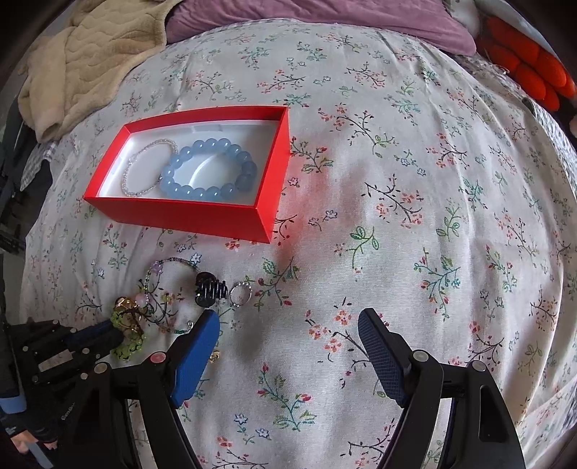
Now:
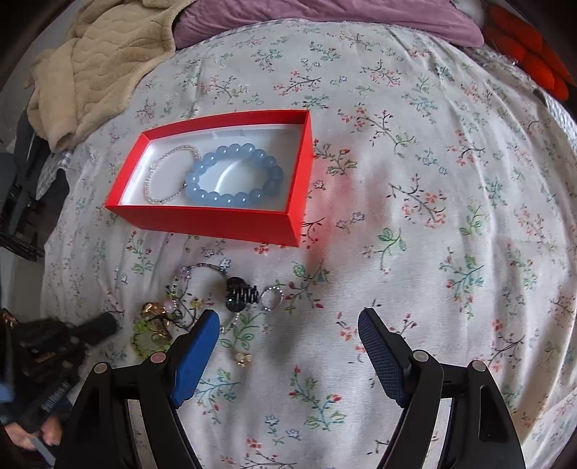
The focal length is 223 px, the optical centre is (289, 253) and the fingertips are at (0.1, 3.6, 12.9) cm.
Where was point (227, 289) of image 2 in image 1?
[196, 284]
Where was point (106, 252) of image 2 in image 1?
[83, 245]
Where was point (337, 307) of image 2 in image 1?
[306, 305]
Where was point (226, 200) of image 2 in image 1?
[198, 194]
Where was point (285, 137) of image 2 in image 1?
[260, 133]
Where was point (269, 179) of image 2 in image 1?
[242, 174]
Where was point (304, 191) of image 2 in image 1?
[278, 187]
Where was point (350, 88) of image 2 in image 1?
[333, 88]
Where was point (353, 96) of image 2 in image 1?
[335, 96]
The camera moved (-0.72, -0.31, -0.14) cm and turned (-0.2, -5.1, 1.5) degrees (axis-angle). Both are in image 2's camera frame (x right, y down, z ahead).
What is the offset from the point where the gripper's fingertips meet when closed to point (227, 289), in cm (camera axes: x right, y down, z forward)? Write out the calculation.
In image 1: (196, 284)
Lens distortion: small
With the camera's turn undone = (196, 284) rotated by (0.2, 5.1, -1.5) degrees = (219, 284)
Disparity in x = 219 - 227 = -8 px, too small to triangulate
Estimated depth ≈ 16.2 cm
Right of the camera ≈ -4.7 cm
Down from the camera ≈ 2.7 cm
From the fingertips = (right, down, depth) - fingertips = (-4.7, 2.7, 16.2) - (0.1, 3.6, 12.9) = (-4.8, -0.9, 3.3) cm
Between the fingers? no
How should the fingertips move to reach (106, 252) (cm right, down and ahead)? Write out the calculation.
In image 1: (83, 245)
Lens distortion: too large to triangulate
Estimated depth ≈ 20.0 cm
Right of the camera ≈ -21.9 cm
Down from the camera ≈ -0.2 cm
From the fingertips = (right, down, depth) - fingertips = (-21.9, -0.2, 20.0) - (0.1, 3.6, 12.9) = (-22.0, -3.8, 7.1) cm
Between the fingers? no
